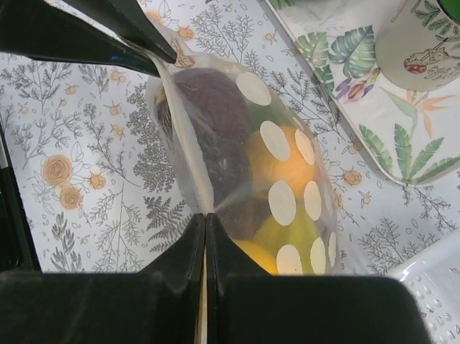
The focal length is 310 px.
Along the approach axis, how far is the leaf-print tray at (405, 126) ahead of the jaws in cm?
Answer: 19.3 cm
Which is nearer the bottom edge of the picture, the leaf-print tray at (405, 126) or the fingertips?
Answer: the fingertips
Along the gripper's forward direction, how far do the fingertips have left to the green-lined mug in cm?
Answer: 20.8 cm
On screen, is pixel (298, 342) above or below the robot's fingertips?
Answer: below
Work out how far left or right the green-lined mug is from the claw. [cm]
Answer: 20.0 cm to the right
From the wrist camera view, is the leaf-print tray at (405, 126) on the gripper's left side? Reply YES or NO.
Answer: NO
